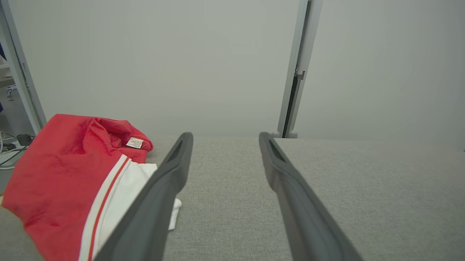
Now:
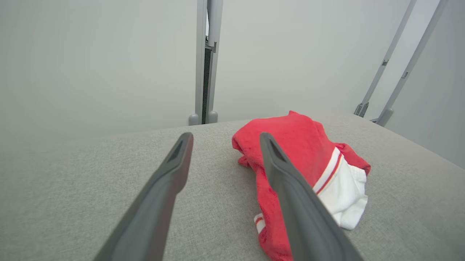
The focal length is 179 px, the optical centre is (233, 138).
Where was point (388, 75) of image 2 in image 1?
out of view
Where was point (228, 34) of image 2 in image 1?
[316, 64]
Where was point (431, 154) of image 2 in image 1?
out of view
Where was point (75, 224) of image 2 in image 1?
[222, 181]
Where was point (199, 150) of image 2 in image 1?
[294, 154]
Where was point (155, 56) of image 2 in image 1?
[254, 82]
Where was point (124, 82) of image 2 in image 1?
[228, 101]
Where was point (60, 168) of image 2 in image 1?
[204, 151]
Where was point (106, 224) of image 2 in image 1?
[241, 185]
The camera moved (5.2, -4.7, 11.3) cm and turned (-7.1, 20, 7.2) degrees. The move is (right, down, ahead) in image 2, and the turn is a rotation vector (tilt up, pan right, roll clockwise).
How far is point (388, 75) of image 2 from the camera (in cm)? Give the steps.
Match in image 1: out of view, so can't triangulate
Estimated depth ≈ 103.2 cm
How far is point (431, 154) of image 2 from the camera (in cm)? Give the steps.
Match in image 1: out of view, so can't triangulate
Estimated depth ≈ 42.7 cm
